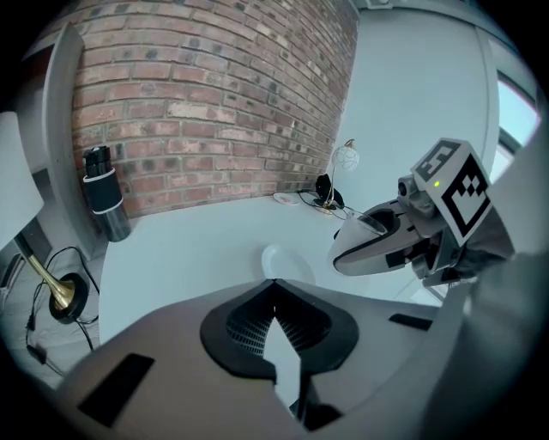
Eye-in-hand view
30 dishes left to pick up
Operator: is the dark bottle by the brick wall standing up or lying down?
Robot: standing upright
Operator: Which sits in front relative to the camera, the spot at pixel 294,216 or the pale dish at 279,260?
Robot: the pale dish at 279,260
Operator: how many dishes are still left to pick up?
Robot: 30 dishes
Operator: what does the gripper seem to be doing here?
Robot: reaching toward a dish on the table
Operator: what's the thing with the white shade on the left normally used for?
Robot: it's a lamp, used to light up a room.
